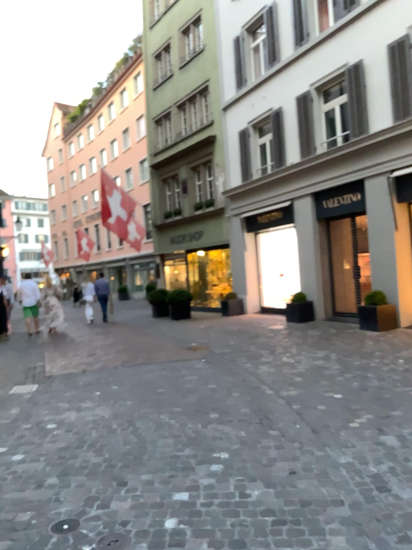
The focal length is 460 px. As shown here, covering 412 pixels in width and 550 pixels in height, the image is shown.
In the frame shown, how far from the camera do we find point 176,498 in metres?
2.78

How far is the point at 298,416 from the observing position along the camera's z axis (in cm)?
417

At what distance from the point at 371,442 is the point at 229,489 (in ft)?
4.12

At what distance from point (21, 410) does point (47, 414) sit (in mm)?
376

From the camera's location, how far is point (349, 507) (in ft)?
8.51

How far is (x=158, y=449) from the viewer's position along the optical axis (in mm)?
3568

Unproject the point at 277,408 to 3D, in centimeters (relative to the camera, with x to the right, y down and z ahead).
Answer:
(69, 134, 446)

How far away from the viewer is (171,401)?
15.9 ft

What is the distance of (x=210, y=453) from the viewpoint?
3432mm

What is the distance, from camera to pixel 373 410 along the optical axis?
420 centimetres

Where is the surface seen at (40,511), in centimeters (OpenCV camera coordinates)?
(-97, 143, 273)

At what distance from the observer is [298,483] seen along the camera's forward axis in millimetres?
2898

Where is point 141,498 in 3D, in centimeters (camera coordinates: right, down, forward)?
(-38, 139, 281)

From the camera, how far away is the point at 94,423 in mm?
4270
